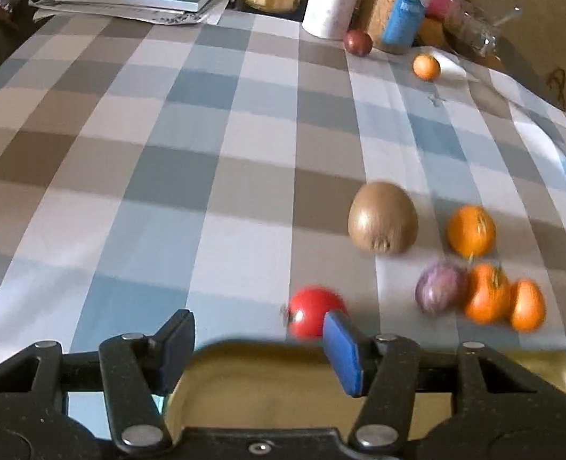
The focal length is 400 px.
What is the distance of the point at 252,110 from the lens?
0.364 metres

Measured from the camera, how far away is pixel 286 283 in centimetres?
25.9

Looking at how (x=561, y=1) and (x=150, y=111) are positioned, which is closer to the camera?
(x=150, y=111)

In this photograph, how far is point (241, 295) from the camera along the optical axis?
0.247m

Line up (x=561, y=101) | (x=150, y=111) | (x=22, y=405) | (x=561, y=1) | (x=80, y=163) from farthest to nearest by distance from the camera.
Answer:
(x=561, y=101) > (x=561, y=1) > (x=150, y=111) > (x=80, y=163) > (x=22, y=405)

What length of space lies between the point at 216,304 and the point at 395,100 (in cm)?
32.4

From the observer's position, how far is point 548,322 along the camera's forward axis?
28.2cm

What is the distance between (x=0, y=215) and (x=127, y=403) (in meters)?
0.251

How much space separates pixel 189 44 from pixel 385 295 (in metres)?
0.356

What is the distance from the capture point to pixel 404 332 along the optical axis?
0.830 ft

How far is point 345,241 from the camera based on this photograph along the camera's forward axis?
290 millimetres

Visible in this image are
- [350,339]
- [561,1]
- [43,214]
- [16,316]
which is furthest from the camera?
[561,1]

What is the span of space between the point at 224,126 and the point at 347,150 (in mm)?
113

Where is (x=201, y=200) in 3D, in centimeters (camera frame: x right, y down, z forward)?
(-6.0, -2.1, 28.6)

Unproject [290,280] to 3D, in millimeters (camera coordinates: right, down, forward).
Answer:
(5, 33, 261)

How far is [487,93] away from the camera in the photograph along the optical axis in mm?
500

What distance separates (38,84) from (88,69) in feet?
0.188

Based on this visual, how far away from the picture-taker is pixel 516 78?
600 mm

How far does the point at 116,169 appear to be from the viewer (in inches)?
11.33

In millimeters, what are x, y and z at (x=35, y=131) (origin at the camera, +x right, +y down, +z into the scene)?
(-218, -87, 295)

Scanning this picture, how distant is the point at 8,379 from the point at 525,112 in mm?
652

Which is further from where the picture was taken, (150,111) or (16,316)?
(150,111)

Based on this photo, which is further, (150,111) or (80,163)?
(150,111)
